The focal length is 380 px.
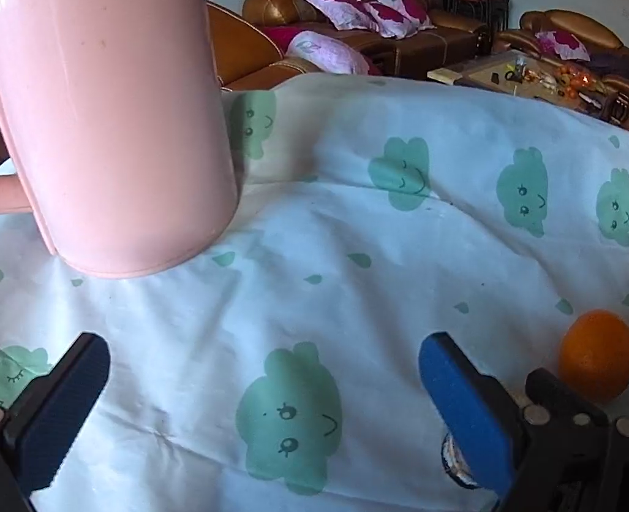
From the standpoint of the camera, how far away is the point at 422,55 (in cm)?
212.1

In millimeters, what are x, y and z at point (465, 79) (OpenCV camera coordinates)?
(694, -757, 1437)

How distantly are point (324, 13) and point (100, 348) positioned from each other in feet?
7.827

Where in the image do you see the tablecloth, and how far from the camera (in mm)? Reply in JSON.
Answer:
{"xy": [335, 240], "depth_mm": 216}

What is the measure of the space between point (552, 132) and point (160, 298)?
29.6 centimetres

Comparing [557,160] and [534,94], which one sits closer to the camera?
[557,160]

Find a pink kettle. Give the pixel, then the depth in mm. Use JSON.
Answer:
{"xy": [90, 74], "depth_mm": 124}

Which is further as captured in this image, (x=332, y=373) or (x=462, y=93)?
(x=462, y=93)

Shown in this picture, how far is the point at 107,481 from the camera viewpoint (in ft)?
0.375

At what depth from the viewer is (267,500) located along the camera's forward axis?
0.120 metres

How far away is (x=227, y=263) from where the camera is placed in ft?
0.681

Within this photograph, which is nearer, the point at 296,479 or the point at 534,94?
the point at 296,479

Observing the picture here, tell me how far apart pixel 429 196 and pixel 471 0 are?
13.071ft

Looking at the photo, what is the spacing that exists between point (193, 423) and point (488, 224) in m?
0.211

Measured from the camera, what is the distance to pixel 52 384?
0.232 feet

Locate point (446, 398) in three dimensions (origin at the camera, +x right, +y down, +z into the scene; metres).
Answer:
(0.037, 0.039, 0.093)

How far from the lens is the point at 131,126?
151mm

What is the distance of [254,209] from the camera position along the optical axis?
0.797 ft

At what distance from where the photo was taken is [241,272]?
201 millimetres
